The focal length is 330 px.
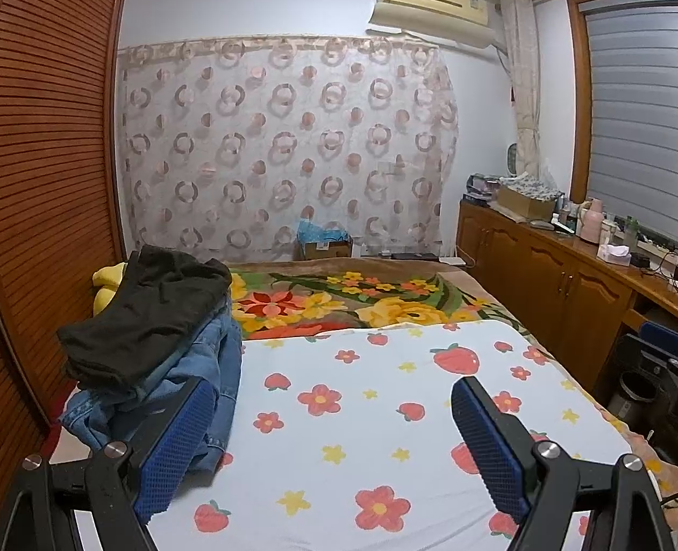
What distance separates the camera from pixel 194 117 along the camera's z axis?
5.467 feet

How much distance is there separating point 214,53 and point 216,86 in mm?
226

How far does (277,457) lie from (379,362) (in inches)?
8.18

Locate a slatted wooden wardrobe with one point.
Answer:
(17,202)

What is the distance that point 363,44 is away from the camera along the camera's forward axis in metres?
1.678

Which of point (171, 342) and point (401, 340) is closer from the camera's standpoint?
point (171, 342)

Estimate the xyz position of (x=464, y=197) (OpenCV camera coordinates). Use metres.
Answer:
(0.863, -0.542, 2.126)

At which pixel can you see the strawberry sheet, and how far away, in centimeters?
(366,459), 29.3 centimeters

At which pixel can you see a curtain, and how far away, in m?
(285, 148), 1.861 m

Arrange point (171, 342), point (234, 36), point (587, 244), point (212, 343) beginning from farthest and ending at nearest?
point (234, 36), point (587, 244), point (212, 343), point (171, 342)

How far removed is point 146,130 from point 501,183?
216.0 centimetres

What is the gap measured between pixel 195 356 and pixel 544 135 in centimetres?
227.0

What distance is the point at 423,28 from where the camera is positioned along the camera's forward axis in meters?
1.608

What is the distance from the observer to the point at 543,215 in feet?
5.204

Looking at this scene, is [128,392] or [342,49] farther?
[342,49]

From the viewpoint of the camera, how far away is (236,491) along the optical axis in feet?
0.817

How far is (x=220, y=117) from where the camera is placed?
1703mm

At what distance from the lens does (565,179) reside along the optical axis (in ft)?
5.288

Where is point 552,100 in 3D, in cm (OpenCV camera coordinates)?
(135.4, -113.2, 156.6)

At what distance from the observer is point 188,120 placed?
166.5 cm
